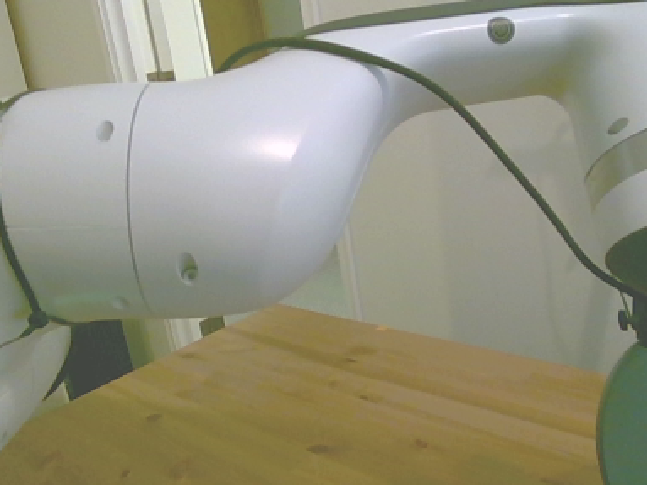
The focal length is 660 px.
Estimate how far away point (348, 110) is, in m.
0.30
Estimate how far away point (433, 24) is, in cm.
33.6
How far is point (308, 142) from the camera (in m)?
0.28
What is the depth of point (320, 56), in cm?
31.0
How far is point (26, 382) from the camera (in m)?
0.33
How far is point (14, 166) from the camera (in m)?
0.26
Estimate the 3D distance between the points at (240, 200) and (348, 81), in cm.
8.0
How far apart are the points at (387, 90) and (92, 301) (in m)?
0.16
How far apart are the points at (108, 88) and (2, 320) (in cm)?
10.7
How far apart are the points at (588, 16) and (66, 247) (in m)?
0.27
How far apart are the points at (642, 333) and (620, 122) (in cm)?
30.7
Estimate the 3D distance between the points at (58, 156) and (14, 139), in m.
0.02
